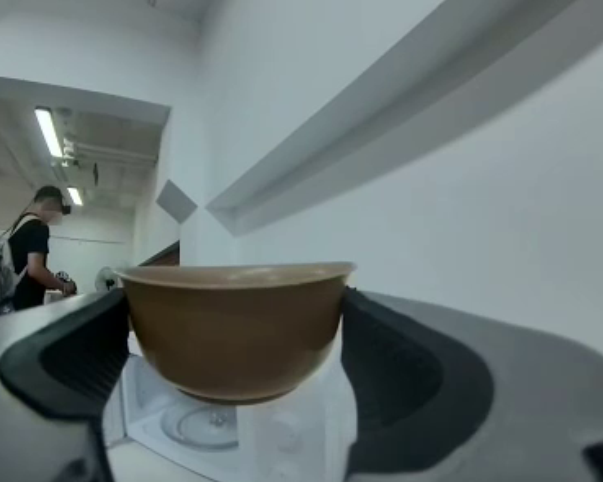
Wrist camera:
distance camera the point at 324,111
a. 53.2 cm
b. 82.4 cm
a
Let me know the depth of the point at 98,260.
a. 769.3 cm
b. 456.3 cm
b
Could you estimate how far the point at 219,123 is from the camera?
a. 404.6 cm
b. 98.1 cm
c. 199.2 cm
b
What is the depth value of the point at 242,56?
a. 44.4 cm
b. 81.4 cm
b
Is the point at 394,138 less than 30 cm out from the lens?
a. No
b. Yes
a
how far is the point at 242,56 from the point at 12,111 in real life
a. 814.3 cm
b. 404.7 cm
b
